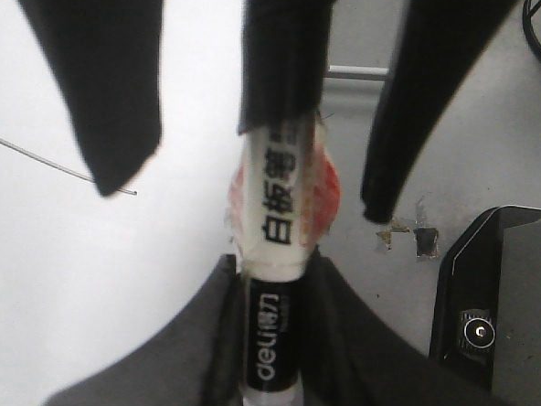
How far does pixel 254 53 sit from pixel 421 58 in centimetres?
2.9

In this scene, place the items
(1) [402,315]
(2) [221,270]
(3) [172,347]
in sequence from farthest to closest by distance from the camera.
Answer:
(1) [402,315] → (2) [221,270] → (3) [172,347]

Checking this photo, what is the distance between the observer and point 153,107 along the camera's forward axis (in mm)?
112

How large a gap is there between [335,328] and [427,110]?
0.136 feet

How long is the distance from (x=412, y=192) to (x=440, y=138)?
0.153m

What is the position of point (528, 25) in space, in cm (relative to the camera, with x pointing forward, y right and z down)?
(111.2, 64.9, -44.7)

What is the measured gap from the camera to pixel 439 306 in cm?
91.6

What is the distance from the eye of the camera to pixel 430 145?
1.082 metres

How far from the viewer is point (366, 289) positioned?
101.6cm

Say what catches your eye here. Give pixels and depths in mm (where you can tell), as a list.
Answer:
- white marker (276,197): 92 mm
- cable (534,40)

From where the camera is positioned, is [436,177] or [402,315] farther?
[436,177]

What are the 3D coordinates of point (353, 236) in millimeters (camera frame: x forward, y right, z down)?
(1064, 196, 79)

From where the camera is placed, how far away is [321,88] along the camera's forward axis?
0.088 m

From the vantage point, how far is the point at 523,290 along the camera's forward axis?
2.316 feet

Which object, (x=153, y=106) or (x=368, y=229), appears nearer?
(x=153, y=106)

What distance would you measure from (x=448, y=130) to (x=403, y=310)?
0.446 metres

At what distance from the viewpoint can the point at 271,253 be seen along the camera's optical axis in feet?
0.316

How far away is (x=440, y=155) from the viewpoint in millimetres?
1070
